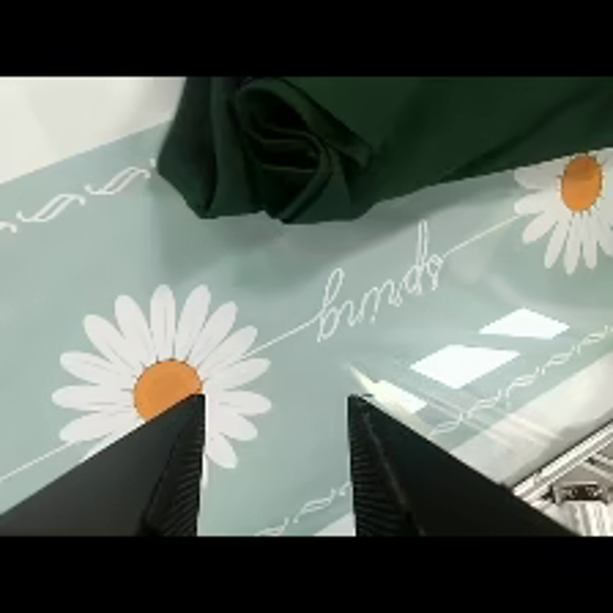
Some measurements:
1. Estimate the distance between the camera and the surface at (548, 124).
15.8 inches or so.
2. Which one is more distant from the lens: the surface at (603, 368) or the surface at (310, 398)?
I'd go with the surface at (603, 368).
3. what's the real distance the surface at (483, 255) to the surface at (310, 398)
Approximately 5.8 inches.
4. Which of these two is further from the camera: the surface at (483, 255), the surface at (110, 179)?
The surface at (483, 255), it's more distant.
